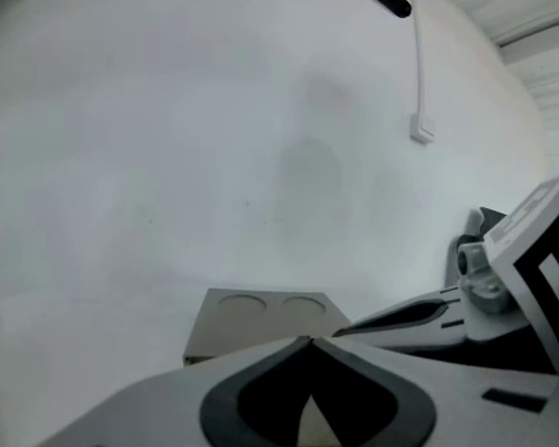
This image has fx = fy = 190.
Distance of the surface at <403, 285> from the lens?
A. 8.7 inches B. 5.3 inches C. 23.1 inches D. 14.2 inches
C. 23.1 inches
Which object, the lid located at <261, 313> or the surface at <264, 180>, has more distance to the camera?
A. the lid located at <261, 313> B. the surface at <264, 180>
B. the surface at <264, 180>
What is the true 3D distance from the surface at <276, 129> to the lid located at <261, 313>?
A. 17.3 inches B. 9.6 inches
A. 17.3 inches
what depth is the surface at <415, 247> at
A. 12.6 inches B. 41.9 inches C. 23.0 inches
C. 23.0 inches
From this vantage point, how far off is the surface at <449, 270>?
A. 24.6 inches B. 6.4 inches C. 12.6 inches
A. 24.6 inches
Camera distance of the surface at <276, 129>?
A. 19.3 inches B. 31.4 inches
A. 19.3 inches
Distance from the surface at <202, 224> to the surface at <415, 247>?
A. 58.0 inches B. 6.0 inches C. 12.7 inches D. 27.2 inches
D. 27.2 inches
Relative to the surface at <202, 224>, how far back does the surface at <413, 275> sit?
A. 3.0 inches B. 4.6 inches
B. 4.6 inches
